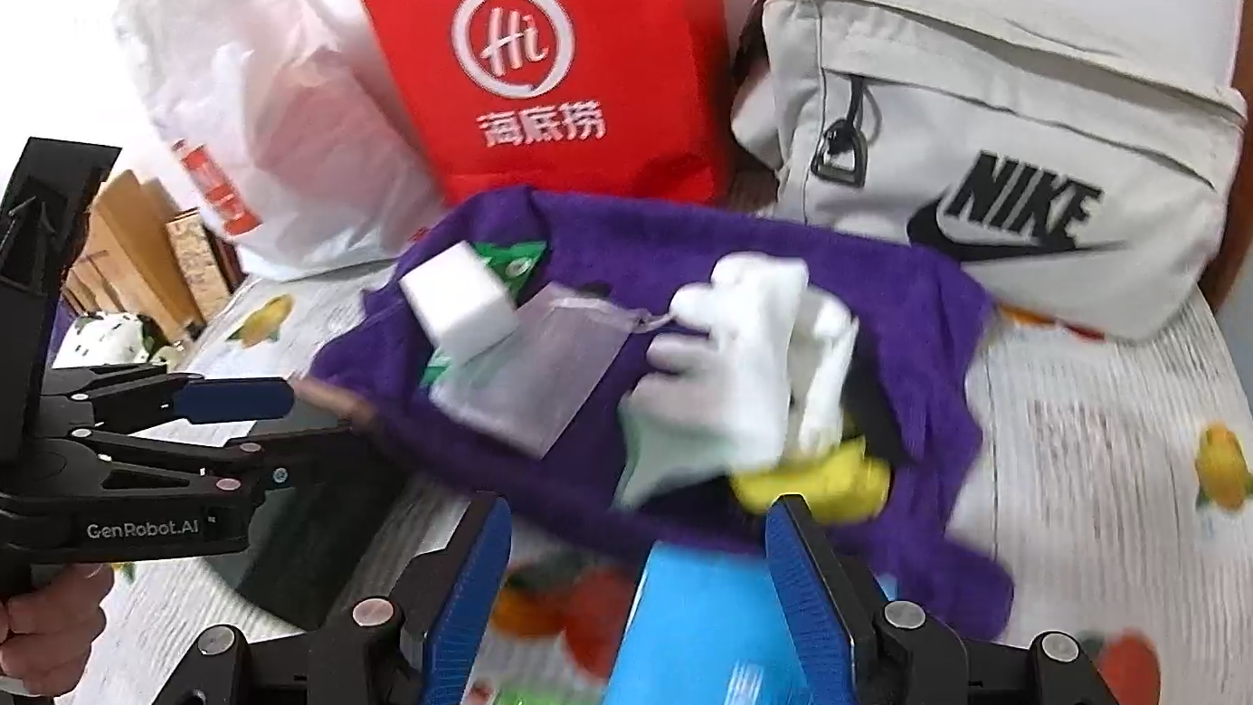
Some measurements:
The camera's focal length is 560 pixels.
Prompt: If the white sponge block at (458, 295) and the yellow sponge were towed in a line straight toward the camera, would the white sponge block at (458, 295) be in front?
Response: no

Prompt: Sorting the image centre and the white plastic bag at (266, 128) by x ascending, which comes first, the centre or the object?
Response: the object

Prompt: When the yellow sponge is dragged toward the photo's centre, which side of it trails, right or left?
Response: right

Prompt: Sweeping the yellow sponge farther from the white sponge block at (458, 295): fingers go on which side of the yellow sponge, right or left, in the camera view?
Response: left

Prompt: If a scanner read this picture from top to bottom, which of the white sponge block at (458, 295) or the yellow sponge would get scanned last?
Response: the yellow sponge

